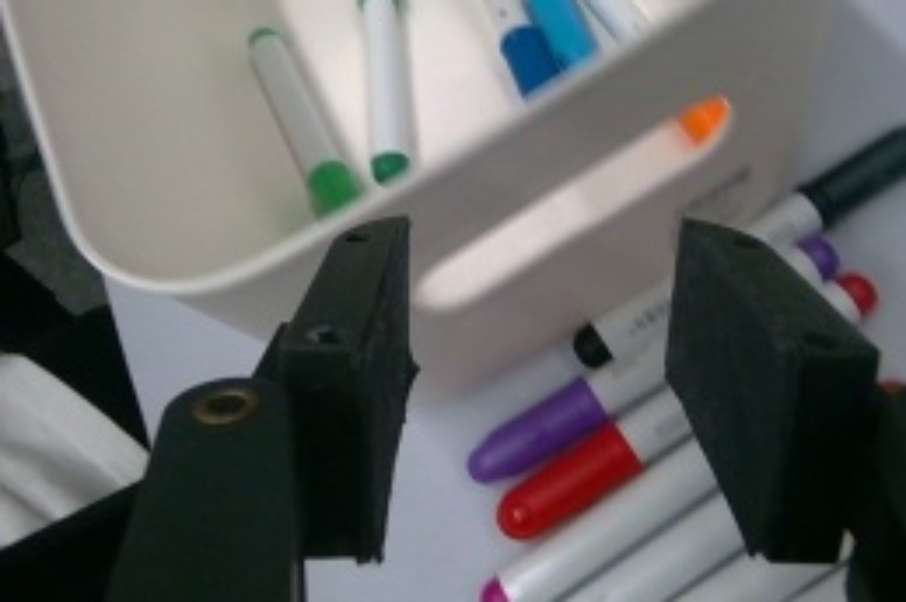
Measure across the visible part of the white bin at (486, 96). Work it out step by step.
Physical span ≈ 18.0 cm
Edges: (26, 96), (809, 96)
Span in pixels = 809 − 26 = 783 px
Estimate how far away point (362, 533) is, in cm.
7.6
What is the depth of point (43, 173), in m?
1.338
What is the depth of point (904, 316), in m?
0.232
